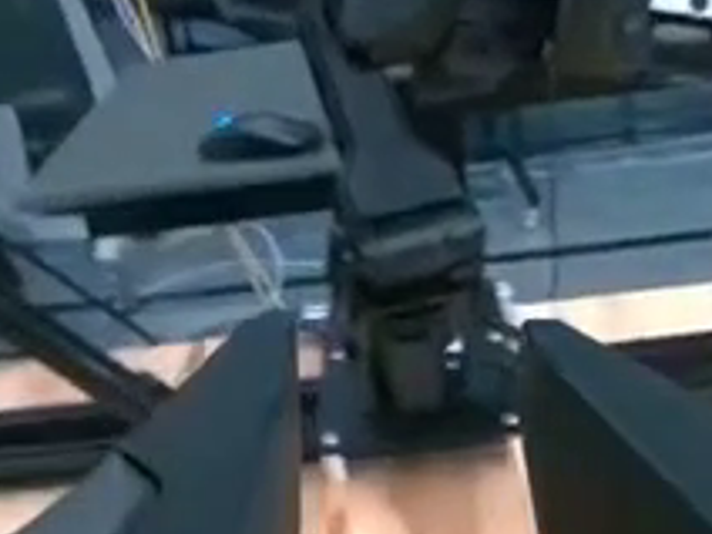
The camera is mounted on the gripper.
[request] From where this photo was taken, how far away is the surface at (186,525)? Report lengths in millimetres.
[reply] About 65 mm
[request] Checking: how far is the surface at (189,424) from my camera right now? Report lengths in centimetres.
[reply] About 7.9 cm
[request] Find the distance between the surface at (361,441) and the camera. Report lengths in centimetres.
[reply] About 65.0 cm
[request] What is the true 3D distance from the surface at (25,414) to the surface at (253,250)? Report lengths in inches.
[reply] About 84.8 in
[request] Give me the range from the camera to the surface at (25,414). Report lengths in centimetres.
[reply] About 72.5 cm
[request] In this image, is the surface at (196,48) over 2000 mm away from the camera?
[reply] Yep
